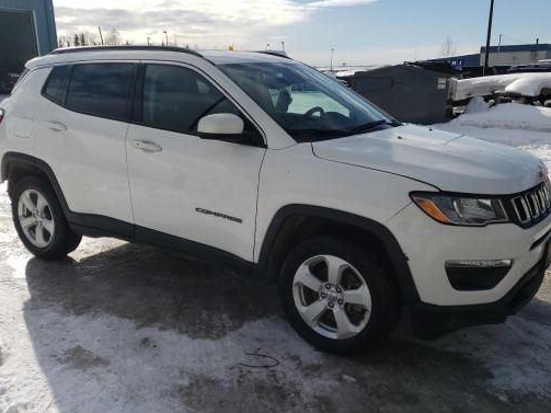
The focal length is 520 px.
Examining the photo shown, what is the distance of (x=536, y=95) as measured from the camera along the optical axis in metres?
15.3

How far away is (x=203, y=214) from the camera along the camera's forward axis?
3442 millimetres

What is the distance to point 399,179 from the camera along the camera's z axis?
2729 millimetres

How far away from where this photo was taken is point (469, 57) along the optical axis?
6571 centimetres

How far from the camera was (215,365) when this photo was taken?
307 cm

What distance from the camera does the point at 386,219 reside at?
2737 mm

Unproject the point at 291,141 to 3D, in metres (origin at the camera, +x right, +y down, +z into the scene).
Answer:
(0.10, -0.39, 3.12)

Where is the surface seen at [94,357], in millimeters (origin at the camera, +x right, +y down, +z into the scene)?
(-1083, 906, 3131)

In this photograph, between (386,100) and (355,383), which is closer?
(355,383)

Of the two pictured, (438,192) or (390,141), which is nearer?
(438,192)

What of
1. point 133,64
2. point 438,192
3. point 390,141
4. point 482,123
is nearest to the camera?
point 438,192

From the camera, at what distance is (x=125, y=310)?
3765 mm

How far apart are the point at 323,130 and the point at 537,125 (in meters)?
10.3

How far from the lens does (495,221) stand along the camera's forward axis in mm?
2686

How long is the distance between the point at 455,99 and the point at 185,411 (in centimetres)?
1487

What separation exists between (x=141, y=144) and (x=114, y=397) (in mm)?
1706

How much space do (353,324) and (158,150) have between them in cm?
174

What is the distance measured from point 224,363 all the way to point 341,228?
1060mm

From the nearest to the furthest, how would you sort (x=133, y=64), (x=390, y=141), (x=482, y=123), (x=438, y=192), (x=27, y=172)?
(x=438, y=192) → (x=390, y=141) → (x=133, y=64) → (x=27, y=172) → (x=482, y=123)

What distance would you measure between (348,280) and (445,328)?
0.60m

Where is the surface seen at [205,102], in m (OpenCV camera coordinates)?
(-0.46, -0.69, 3.48)

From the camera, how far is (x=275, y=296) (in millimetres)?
4062
